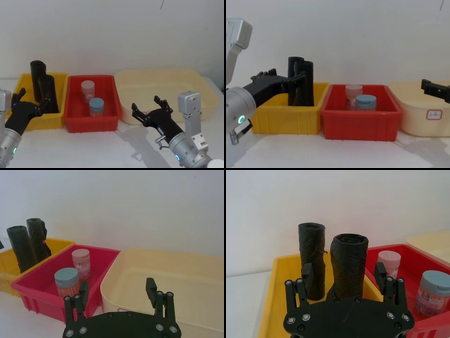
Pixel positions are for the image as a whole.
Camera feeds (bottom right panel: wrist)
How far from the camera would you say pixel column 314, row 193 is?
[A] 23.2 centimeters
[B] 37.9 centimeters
B
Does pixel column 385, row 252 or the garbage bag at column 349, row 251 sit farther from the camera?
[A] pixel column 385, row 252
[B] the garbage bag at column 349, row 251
A
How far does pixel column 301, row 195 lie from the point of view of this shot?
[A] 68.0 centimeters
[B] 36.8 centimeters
B
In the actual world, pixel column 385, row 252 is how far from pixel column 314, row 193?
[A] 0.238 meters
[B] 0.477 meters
A
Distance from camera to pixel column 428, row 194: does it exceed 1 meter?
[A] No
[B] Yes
A
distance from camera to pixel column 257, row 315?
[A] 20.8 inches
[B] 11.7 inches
B
